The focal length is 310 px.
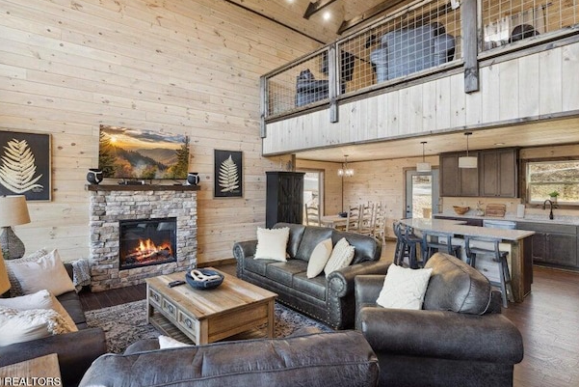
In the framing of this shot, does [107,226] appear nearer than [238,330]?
No

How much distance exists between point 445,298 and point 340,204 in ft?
25.9

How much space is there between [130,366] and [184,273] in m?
2.79

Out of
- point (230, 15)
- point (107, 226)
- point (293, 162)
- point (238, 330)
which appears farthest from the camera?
point (293, 162)

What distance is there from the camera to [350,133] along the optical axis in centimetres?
454

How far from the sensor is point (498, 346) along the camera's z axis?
1.76 metres

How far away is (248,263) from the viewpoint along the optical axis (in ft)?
14.3

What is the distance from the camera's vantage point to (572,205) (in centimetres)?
588

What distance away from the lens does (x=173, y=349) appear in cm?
101

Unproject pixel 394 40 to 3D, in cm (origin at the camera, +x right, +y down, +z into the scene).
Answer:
(137, -201, 404)

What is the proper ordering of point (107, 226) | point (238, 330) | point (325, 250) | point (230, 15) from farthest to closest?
1. point (230, 15)
2. point (107, 226)
3. point (325, 250)
4. point (238, 330)

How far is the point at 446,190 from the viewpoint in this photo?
7.28 metres

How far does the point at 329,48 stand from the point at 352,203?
5.88m

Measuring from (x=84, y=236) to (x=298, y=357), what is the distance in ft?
15.1

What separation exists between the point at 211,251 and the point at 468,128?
15.0ft

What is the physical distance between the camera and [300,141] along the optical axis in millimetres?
5434

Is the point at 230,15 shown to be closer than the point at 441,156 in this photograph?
Yes

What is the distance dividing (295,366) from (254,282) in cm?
342

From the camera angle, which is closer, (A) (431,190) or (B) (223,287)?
(B) (223,287)

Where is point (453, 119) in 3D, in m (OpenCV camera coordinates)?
(1.82, -0.83, 3.45)

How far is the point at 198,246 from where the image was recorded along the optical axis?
565 cm

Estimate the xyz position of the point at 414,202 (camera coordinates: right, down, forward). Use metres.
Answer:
(3.43, 0.24, 8.47)

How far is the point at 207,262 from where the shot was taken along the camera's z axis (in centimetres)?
573
